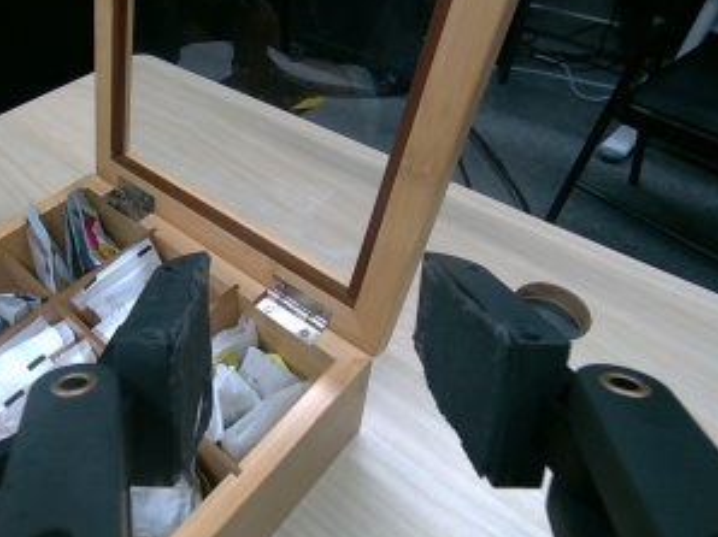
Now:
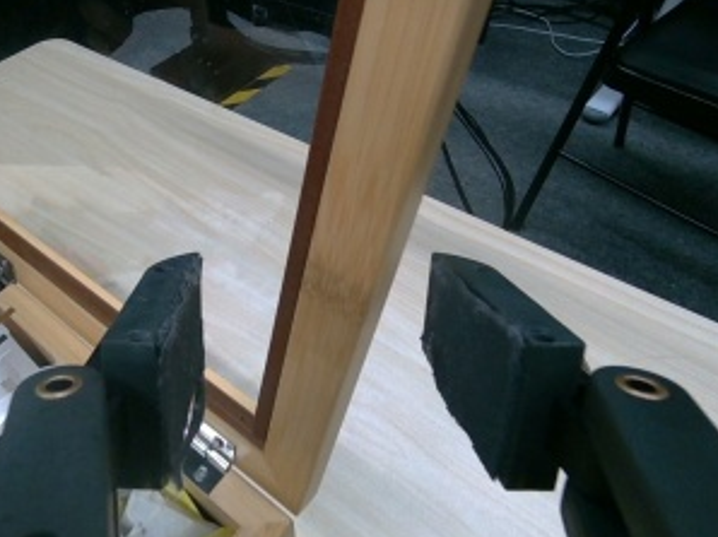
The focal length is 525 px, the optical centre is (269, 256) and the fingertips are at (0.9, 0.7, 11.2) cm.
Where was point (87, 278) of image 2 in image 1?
[219, 205]
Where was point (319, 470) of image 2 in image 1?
[393, 320]
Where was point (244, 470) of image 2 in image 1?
[335, 331]
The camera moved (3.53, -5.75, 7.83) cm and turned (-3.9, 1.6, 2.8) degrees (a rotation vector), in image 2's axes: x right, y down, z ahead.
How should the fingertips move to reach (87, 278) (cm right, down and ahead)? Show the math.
Same point in image 1: (219, 205)
Lens distortion: small
With the camera's turn undone = (219, 205) rotated by (3.9, -1.6, -2.8) degrees = (200, 171)
Disparity in x = 200 - 87 = 113 px
Pixels from centre = 200 - 269 = -69 px
Depth = (focal length * move right - pixels from centre * move ahead) / disparity = (525 * 3.53 - (-69) * 7.83) / 113 = (1853.25 - (-540.27)) / 113 = 2393.52 / 113 = 21.2 cm
Right of the camera = (x - centre x) * depth / focal length = (87 - 269) * 21.2 / 525 = -7.3 cm
Down from the camera = (y - centre y) * depth / focal length = (278 - 256) * 21.2 / 525 = 0.9 cm
Offset = (right, down, depth) - fingertips = (-7.3, 0.9, 21.2) - (0.9, 0.7, 11.2) = (-8.2, 0.2, 10.0) cm
Between the fingers? no
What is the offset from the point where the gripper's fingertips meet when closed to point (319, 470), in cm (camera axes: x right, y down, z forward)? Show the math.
Same point in image 1: (393, 320)
Lens distortion: small
With the camera's turn undone = (393, 320) rotated by (3.9, -1.6, -2.8) degrees = (379, 278)
Disparity in y = 278 - 470 = -192 px
Pixels from centre = 278 - 256 = 22 px
Depth = (focal length * move down - pixels from centre * move ahead) / disparity = (525 * (-5.75) - 22 * 7.83) / (-192) = (-3018.75 - 172.26) / (-192) = -3191.01 / (-192) = 16.6 cm
Right of the camera = (x - centre x) * depth / focal length = (319 - 269) * 16.6 / 525 = 1.6 cm
Down from the camera = (y - centre y) * depth / focal length = (470 - 256) * 16.6 / 525 = 6.8 cm
Offset = (right, down, depth) - fingertips = (1.6, 6.8, 16.6) - (0.9, 0.7, 11.2) = (0.7, 6.1, 5.4) cm
Between the fingers? no
